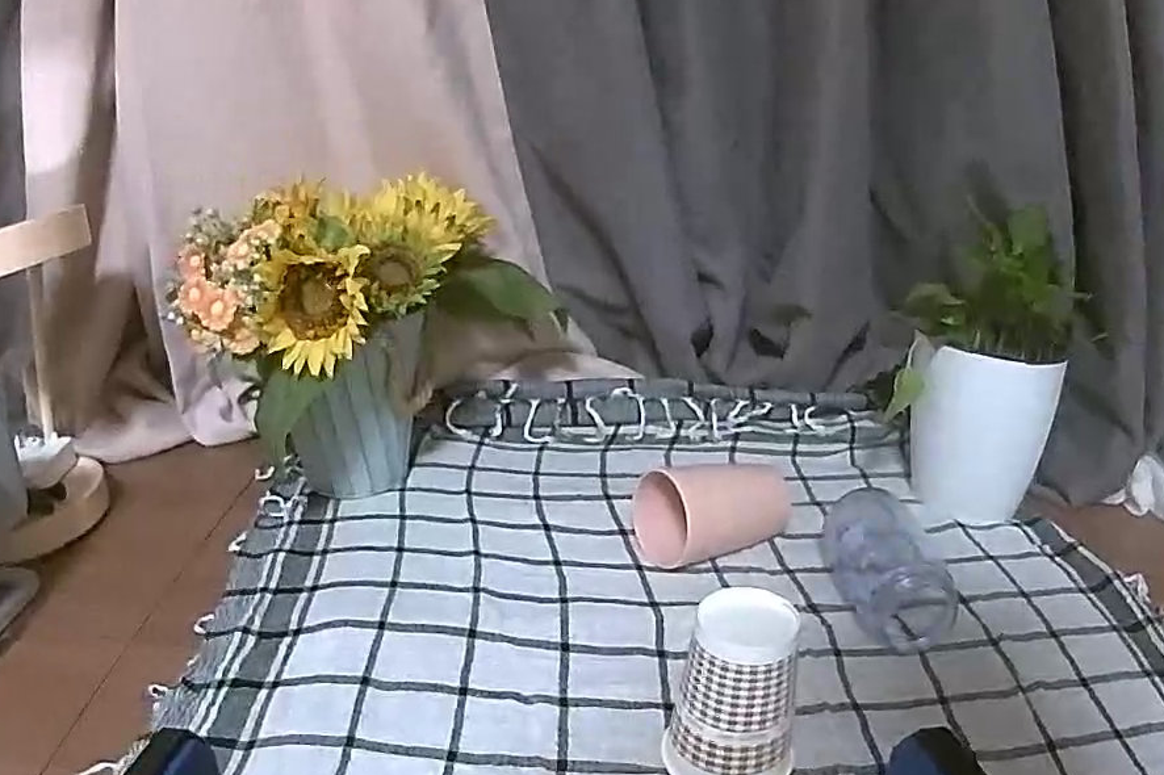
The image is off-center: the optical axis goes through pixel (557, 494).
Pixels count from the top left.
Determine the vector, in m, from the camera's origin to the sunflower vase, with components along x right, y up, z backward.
-0.166, 0.073, -0.658
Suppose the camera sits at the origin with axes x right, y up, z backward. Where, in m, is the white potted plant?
0.359, 0.062, -0.599
